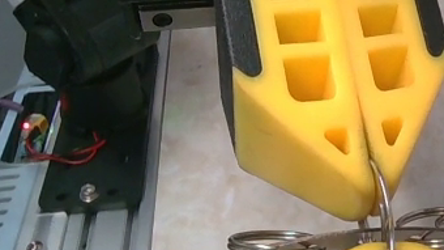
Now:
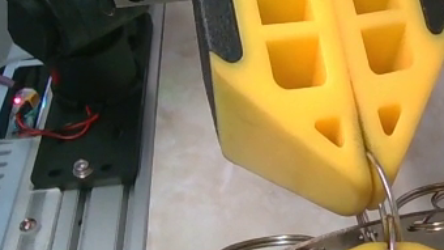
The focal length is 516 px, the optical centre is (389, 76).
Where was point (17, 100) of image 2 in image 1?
[26, 125]
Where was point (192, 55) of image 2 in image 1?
[197, 83]
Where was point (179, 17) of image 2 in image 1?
[184, 48]
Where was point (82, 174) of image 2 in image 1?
[89, 198]
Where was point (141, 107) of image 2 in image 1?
[147, 134]
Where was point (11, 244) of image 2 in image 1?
out of view
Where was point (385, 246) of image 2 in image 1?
on the gripper
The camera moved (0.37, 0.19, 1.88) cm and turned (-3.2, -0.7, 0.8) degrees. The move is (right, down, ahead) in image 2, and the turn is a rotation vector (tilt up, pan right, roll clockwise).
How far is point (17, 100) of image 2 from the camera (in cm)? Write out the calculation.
In image 1: (26, 125)
Lens distortion: too large to triangulate
Estimated depth: about 42.0 cm
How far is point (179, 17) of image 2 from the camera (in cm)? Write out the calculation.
In image 1: (184, 48)
Lens distortion: small
Without the rotation = (184, 48) rotated by (3.2, 0.7, -0.8) degrees = (190, 22)
Disparity in x = 190 - 179 = 11 px
Pixels from centre = 190 - 389 = -199 px
Depth = (focal length * move right - pixels from centre * move ahead) / disparity = (516 * 0.37 - (-199) * 1.88) / 11 = (190.92 - (-374.12)) / 11 = 565.04 / 11 = 51.4 cm
